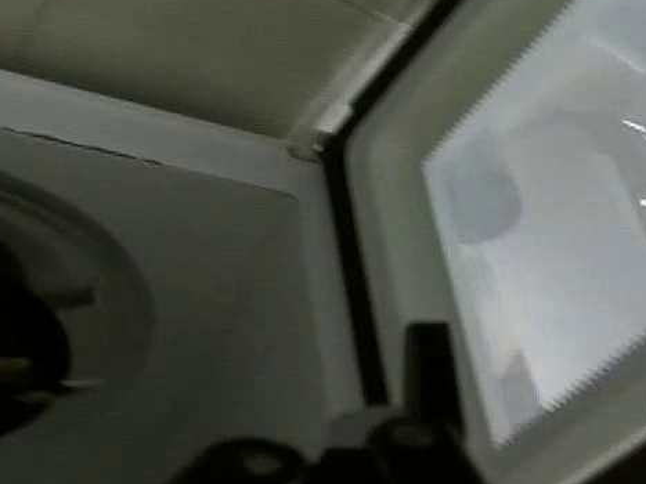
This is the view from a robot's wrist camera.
[INFO] distance from camera to point x=400, y=212: 0.470 m
[INFO] point x=419, y=122 z distance from camera: 0.490 m
[INFO] nearer item, point x=447, y=299 vs point x=425, y=43: point x=447, y=299
